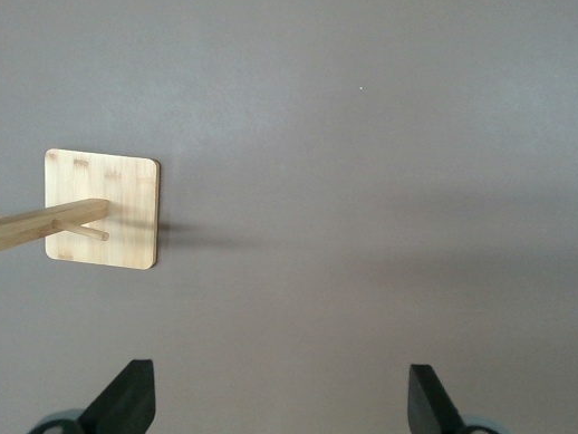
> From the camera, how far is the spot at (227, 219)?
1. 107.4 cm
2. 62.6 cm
2. 62.6 cm
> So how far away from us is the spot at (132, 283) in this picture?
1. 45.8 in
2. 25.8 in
2. 25.8 in
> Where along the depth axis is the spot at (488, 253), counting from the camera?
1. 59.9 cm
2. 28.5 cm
1. 59.9 cm
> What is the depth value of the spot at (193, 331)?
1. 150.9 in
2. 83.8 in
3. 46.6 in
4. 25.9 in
4. 25.9 in
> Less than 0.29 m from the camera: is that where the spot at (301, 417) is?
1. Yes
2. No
2. No
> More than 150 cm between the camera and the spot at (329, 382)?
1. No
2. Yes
1. No
